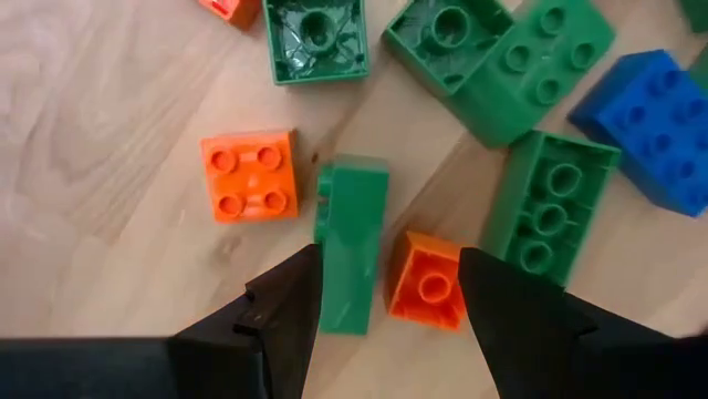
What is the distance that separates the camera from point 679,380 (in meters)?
0.04

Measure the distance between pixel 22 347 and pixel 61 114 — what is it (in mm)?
138

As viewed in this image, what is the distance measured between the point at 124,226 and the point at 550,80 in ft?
0.58

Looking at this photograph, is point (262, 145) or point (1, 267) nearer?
point (262, 145)

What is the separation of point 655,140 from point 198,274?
19.4 centimetres

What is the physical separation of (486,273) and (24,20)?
0.577 ft

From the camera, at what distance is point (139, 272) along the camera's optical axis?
0.16 m

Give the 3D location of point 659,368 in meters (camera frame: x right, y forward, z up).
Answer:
(0.037, 0.043, -0.020)

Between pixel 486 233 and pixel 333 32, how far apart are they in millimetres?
103

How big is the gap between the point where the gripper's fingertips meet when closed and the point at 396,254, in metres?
0.05

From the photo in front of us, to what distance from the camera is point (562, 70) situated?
0.13 m

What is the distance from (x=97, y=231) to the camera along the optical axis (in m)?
0.15

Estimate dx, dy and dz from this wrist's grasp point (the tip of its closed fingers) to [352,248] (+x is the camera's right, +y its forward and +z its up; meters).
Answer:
(-0.012, 0.019, 0.003)

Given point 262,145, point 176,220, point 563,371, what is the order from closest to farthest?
1. point 563,371
2. point 262,145
3. point 176,220

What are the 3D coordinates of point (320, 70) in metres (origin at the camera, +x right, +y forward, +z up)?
(-0.013, 0.121, 0.045)

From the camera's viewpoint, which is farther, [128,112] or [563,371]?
[128,112]

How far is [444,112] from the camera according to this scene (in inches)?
5.80

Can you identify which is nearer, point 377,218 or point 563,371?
point 563,371

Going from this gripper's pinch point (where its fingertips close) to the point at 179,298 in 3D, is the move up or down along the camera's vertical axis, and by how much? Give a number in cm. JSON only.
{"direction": "down", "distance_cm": 2.4}

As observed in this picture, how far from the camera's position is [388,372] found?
0.596ft

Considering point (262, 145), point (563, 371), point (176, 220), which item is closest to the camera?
point (563, 371)

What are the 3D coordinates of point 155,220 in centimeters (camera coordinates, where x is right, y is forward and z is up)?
(-8.6, 15.1, -0.7)

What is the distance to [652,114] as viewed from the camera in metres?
0.13

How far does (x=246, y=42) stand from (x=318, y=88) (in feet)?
0.10

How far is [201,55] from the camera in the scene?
135 mm

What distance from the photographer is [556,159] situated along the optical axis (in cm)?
13.5

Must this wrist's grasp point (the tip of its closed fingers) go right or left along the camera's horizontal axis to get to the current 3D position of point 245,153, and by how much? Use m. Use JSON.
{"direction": "left", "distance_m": 0.049}
